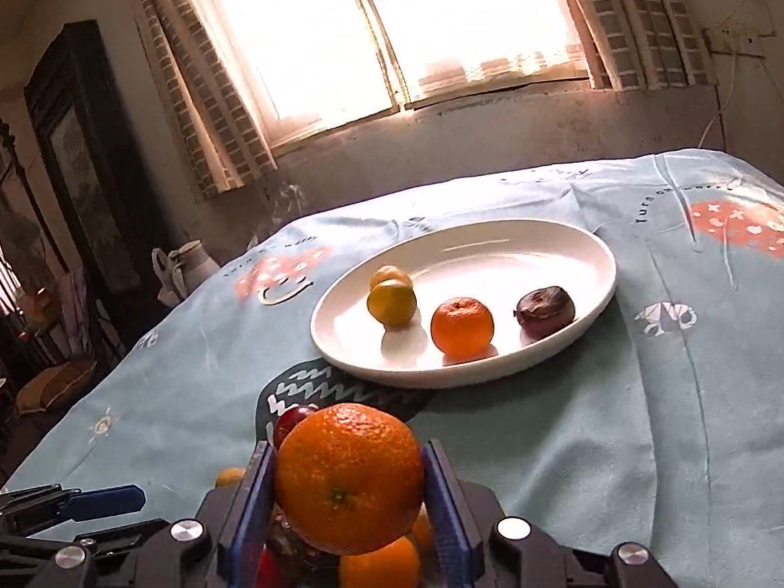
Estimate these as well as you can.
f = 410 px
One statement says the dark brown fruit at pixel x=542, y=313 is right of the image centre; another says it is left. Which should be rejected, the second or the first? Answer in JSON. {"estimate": "the second"}
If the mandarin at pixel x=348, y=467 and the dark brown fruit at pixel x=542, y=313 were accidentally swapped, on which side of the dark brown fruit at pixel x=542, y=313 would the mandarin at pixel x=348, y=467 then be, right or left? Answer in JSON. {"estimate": "right"}
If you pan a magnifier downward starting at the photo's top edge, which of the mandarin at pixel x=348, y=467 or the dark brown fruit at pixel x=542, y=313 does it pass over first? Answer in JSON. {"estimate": "the dark brown fruit"}
